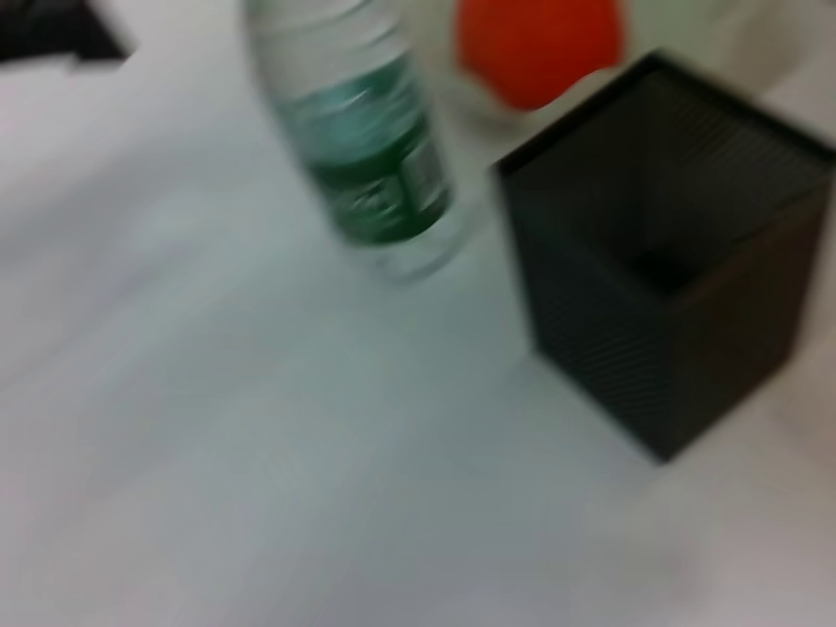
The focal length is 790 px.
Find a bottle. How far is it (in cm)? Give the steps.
Location: (335, 72)
Edge pixels: (296, 150), (426, 109)
Size in the image = √((426 - 296)² + (150 - 109)²) = 136 px
Actual size ≈ 5.3 cm
Depth = focal length × actual size / size in the image = 790 × 5.3 / 136 = 30.8 cm
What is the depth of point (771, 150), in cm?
23.7
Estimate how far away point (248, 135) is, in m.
0.458
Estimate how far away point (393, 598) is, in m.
0.284
